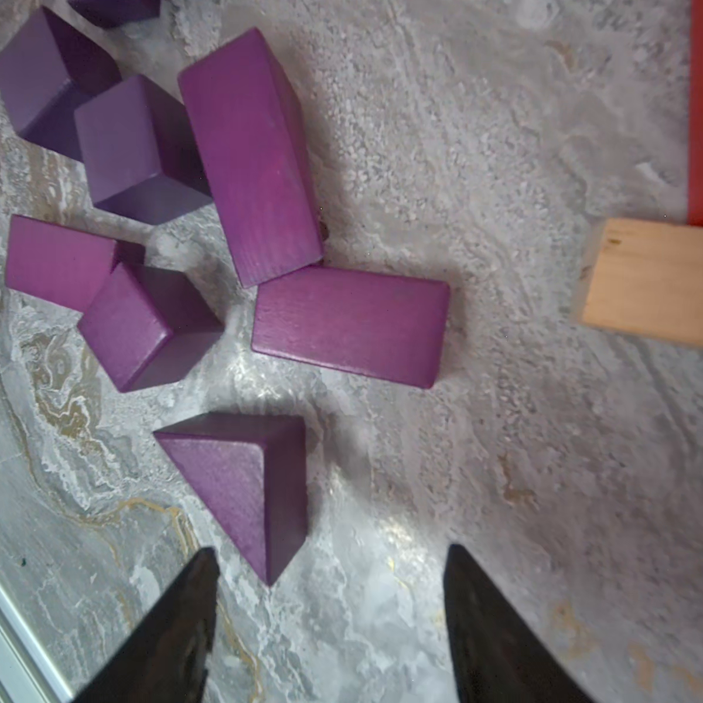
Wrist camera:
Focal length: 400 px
Operator: If I want the jaws centered on the purple brick at <239, 98> vertically in the wrist view, how far up or down do I go? Use m. No need to be exact.
Robot: Up: 0.10 metres.
Operator: What is the depth value of the purple brick at <239, 98>? Use m. No need to be exact.
Robot: About 0.12 metres.
Operator: In the wrist cam, what up/down offset separates the end effector's pointing axis from the long purple cuboid at <337, 318>? Use m. No need to be exact.
Robot: Up: 0.04 metres.
Operator: What is the remaining forward travel for the fingers to reach the long purple cuboid at <337, 318>? Use m. No need to be exact.
Robot: About 0.05 metres.
